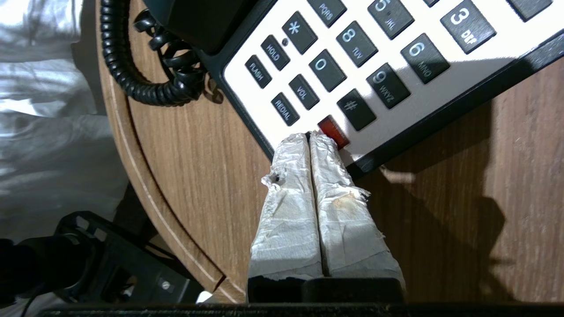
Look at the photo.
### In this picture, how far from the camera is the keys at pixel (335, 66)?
Its depth is about 4.7 inches.

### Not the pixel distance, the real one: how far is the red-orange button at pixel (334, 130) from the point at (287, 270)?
Around 2.9 inches.

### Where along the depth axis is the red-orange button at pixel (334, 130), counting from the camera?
Somewhere near 5.0 inches.

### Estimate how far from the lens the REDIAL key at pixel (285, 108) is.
The camera is 5.4 inches from the REDIAL key at pixel (285, 108).

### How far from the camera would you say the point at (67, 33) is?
It's 13.1 inches away.

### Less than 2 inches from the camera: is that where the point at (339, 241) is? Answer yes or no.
No.

